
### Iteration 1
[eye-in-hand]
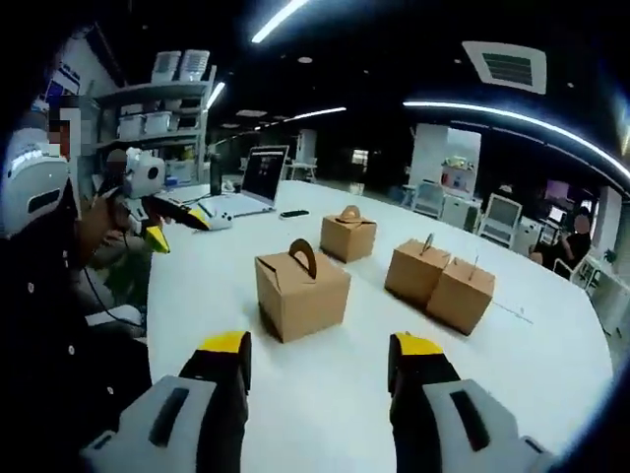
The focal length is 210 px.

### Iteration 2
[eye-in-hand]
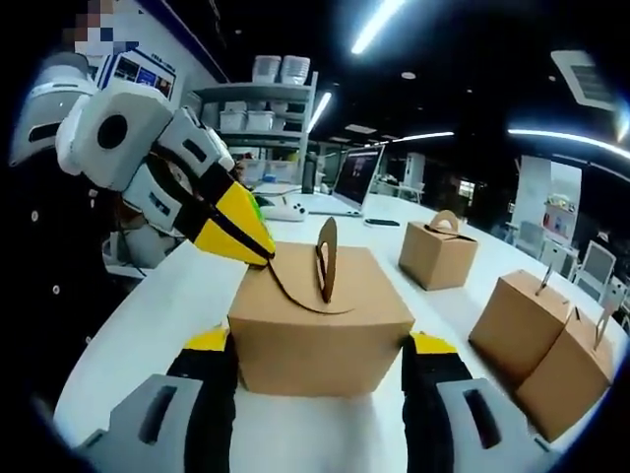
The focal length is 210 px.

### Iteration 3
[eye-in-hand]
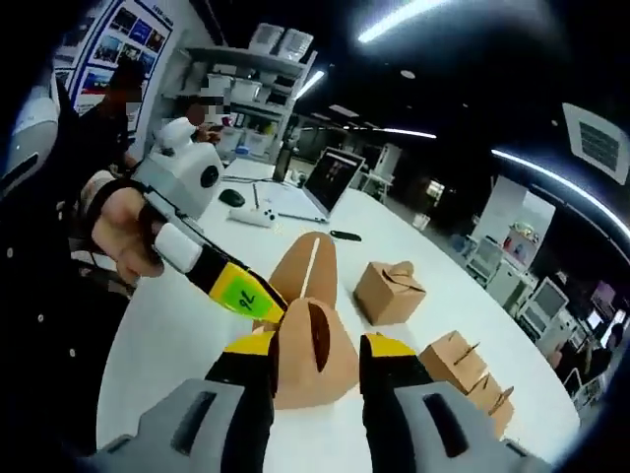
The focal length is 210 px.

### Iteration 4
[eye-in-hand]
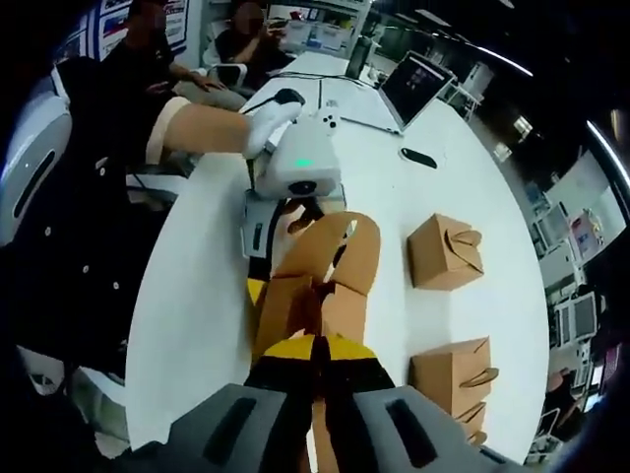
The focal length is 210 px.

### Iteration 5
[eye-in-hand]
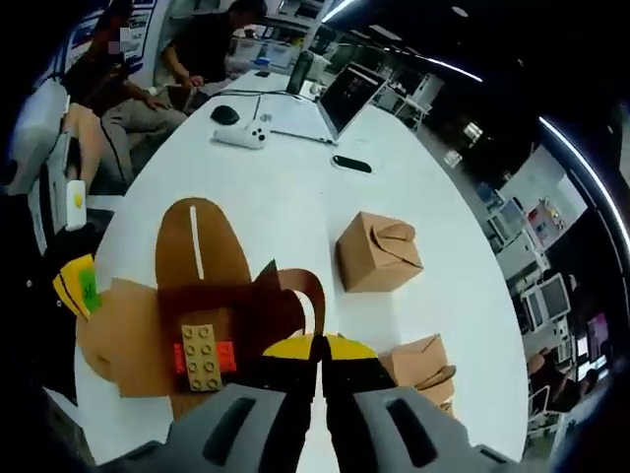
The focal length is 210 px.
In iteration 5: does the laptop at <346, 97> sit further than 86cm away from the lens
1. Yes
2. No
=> 2
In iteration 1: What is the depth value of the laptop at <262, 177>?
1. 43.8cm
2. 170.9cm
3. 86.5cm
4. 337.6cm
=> 3
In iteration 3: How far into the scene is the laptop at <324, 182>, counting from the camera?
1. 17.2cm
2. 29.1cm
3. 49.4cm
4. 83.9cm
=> 4
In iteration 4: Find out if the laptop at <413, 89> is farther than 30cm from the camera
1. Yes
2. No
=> 1
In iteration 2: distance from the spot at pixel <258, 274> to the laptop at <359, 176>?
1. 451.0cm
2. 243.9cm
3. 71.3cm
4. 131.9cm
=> 3
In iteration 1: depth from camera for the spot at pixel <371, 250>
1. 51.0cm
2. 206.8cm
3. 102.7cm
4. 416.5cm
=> 1
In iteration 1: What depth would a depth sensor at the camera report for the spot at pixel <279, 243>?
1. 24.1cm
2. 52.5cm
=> 2
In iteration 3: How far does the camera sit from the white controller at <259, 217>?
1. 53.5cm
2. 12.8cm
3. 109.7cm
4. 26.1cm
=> 1
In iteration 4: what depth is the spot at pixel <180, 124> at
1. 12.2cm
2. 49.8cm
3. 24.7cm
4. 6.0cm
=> 3
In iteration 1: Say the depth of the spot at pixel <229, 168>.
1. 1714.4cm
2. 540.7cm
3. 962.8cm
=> 2
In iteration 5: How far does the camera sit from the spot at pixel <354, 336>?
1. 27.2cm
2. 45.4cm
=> 1
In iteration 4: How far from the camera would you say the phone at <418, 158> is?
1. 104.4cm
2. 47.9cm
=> 2
